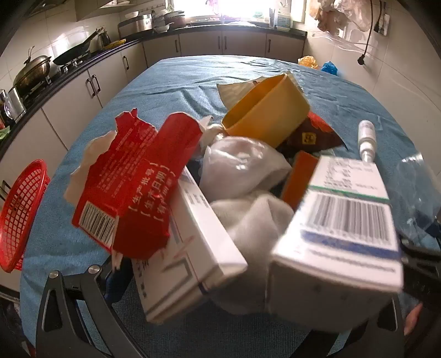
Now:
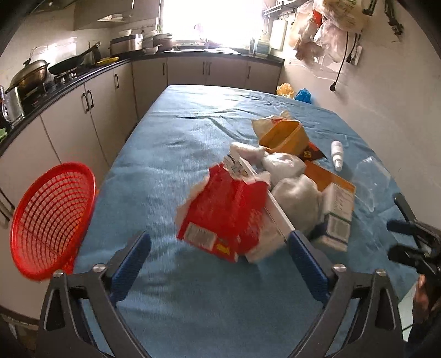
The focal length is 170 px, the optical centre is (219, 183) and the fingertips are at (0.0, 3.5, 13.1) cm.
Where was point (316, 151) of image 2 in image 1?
[328, 133]
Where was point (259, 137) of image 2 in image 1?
[229, 108]
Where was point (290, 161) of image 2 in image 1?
[244, 157]
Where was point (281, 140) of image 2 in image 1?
[248, 109]
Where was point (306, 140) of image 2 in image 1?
[303, 110]
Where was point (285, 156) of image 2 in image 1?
[241, 145]
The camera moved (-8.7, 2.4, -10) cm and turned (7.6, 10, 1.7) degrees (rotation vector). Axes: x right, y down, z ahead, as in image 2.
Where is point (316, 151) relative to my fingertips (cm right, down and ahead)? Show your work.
Match in image 1: (328, 133)
Lens distortion: too large to triangulate
Depth ≈ 23.1 cm
Right of the camera ≈ 15.2 cm
Down from the camera ≈ -5.1 cm
Offset = (right, down, depth) − fingertips = (15.2, -5.1, 23.1) − (0.0, 3.5, 13.1) = (15.2, -8.6, 10.0) cm
Between the fingers? no
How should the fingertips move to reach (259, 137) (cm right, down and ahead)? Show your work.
Match in image 1: (229, 108)
Lens distortion: small
With the camera's turn undone = (229, 108) rotated by (-7.6, -10, -1.7) degrees = (198, 133)
Disparity in x = 198 − 259 = -61 px
Pixels from centre = 198 − 219 = -21 px
Depth = (focal length × move right − pixels from centre × move ahead) / disparity = (170 × (-8.7) − (-21) × (-10)) / (-61) = (-1479 − 210) / (-61) = -1689 / (-61) = 27.7 cm
Right of the camera ≈ 6.9 cm
Down from the camera ≈ -7.9 cm
Offset = (right, down, depth) − fingertips = (6.9, -7.9, 27.7) − (0.0, 3.5, 13.1) = (6.9, -11.4, 14.6) cm
Between the fingers? no
